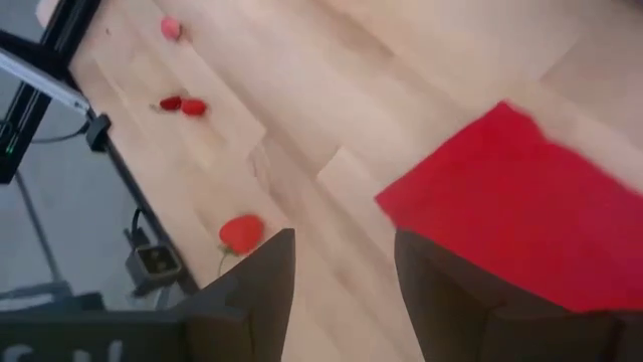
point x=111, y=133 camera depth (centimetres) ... 49.2
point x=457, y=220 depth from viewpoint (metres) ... 0.241
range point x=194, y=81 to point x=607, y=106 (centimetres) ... 41.2
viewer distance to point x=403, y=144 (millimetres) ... 286
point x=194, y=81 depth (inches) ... 16.3
